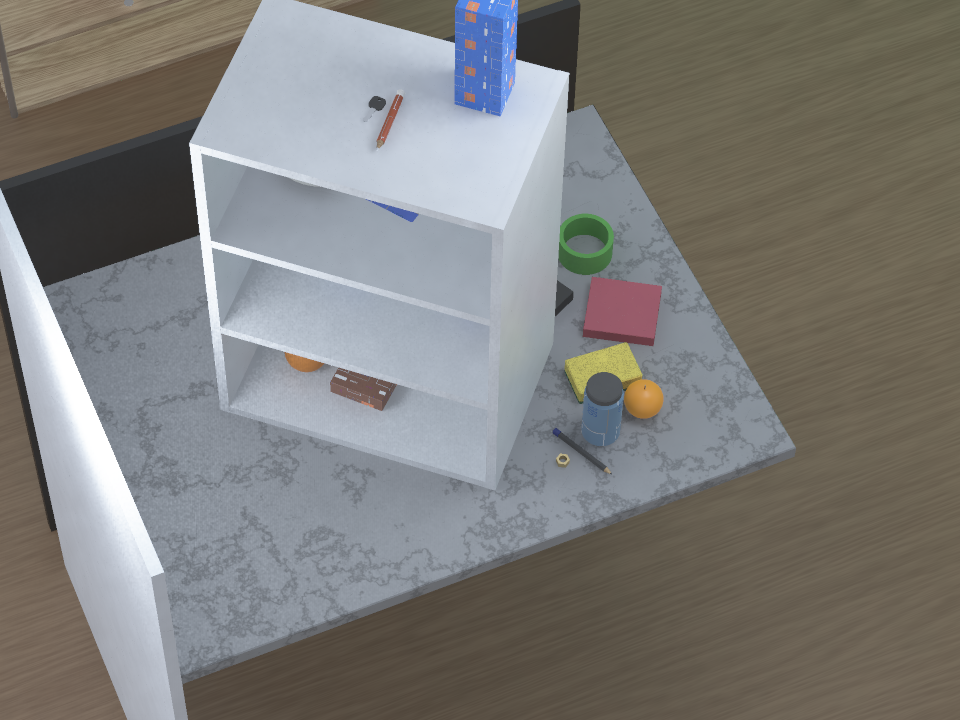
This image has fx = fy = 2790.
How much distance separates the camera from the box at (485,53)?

388 cm

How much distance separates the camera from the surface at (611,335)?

459 cm

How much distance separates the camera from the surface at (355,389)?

449 cm

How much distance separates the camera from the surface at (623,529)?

544 cm

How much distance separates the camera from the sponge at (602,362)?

454 cm

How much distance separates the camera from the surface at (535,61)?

488 cm

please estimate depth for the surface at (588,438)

447 cm

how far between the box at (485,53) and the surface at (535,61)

101 cm

